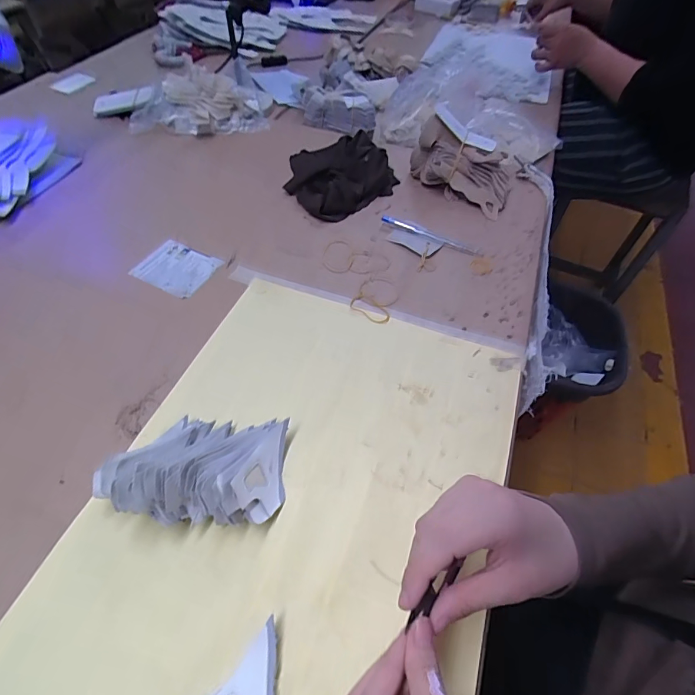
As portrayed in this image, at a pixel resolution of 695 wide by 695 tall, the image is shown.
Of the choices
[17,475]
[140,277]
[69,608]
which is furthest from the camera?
[140,277]

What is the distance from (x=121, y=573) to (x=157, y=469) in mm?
82

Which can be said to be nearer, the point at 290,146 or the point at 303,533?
the point at 303,533

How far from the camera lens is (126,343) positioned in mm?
432

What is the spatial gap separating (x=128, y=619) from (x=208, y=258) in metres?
0.371

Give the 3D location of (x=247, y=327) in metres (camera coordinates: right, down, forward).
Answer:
(-0.103, -0.021, 0.427)

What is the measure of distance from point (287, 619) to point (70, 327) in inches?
14.31

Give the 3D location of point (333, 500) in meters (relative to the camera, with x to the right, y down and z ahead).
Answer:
(-0.011, 0.126, 0.343)

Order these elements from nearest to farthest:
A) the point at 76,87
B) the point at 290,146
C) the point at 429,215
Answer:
1. the point at 429,215
2. the point at 290,146
3. the point at 76,87

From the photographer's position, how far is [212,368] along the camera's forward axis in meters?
0.396

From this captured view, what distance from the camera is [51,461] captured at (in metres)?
0.352

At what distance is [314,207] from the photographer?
22.02 inches

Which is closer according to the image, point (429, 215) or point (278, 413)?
point (278, 413)

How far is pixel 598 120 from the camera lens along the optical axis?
0.955 m

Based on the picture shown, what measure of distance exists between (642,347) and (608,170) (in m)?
0.681

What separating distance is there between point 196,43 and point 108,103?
1.405 feet

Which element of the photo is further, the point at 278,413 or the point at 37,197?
the point at 37,197

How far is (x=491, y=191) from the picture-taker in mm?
568

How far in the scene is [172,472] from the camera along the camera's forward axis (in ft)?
1.005

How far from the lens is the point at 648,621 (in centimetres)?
36.1

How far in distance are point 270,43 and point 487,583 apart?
49.28 inches

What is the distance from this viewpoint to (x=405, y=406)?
0.396m

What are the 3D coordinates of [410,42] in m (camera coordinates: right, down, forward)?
(0.185, -0.895, 1.216)
